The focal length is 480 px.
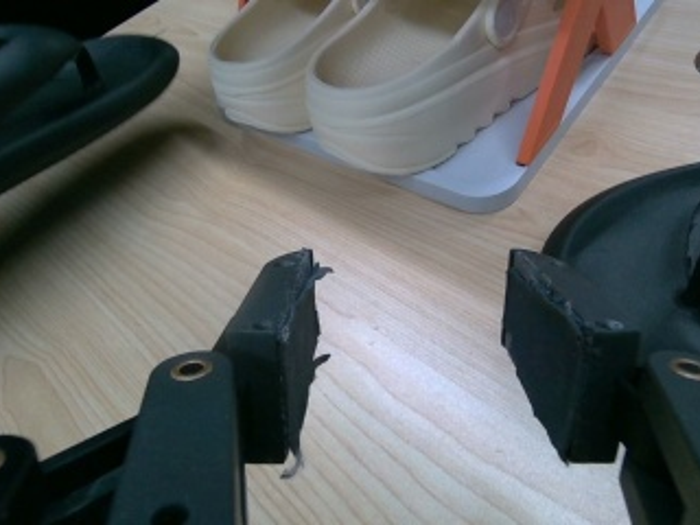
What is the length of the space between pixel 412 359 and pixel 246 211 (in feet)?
0.473

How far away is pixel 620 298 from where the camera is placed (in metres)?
0.177

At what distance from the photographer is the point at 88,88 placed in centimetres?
29.4

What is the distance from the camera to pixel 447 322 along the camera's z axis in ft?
0.696

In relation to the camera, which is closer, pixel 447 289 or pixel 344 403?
pixel 344 403

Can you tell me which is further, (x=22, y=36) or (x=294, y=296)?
(x=22, y=36)

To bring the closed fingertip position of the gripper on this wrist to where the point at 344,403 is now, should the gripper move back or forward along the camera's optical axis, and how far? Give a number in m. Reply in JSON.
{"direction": "forward", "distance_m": 0.090}

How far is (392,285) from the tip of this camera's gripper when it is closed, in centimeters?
12.0

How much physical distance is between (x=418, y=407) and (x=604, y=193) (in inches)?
4.87

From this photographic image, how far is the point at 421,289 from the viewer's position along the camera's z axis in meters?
0.226

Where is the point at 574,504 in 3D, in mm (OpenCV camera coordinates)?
(77, 83, 158)

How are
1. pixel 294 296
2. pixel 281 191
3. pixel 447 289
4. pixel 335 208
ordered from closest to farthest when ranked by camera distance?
pixel 294 296 → pixel 447 289 → pixel 335 208 → pixel 281 191

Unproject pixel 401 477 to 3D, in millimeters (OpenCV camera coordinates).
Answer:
(20, 81, 178)

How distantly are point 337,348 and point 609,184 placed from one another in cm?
15.9

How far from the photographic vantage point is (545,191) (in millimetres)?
243

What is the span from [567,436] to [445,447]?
115 millimetres

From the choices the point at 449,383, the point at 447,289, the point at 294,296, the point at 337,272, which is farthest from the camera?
the point at 337,272

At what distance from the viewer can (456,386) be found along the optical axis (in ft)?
0.636

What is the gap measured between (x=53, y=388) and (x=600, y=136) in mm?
318

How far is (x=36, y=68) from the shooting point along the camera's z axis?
255 millimetres

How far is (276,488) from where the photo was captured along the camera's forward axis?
0.188 m

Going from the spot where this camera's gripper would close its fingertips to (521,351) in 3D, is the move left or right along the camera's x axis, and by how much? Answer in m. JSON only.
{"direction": "right", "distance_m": 0.019}

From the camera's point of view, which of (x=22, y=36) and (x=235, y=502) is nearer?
(x=235, y=502)

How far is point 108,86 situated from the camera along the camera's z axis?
291 mm

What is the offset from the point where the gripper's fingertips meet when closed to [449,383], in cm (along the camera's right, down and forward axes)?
(2.7, 4.4, 8.3)

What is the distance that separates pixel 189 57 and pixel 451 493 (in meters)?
0.421

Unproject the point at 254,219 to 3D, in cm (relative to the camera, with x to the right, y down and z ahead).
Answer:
(-5.6, -2.5, 28.5)
